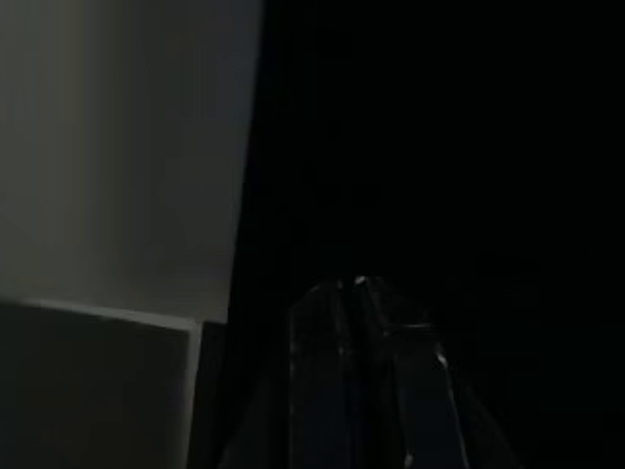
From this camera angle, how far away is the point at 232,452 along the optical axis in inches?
2.99

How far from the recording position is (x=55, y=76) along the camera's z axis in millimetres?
774

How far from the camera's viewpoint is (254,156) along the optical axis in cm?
72.0

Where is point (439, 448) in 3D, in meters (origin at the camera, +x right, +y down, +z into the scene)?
(0.012, 0.020, 0.074)

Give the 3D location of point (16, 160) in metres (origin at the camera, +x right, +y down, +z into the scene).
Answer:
(-0.295, -0.073, 0.765)

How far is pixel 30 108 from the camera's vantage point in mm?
771

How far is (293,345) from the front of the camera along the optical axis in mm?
89

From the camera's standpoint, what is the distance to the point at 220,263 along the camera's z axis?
73.1cm

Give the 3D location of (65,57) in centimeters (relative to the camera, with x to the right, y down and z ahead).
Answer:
(-25.0, -17.8, 77.6)

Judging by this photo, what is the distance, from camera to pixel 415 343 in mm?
85

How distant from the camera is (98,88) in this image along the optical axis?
30.28 inches

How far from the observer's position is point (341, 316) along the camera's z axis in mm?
91

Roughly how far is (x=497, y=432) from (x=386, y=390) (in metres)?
0.012
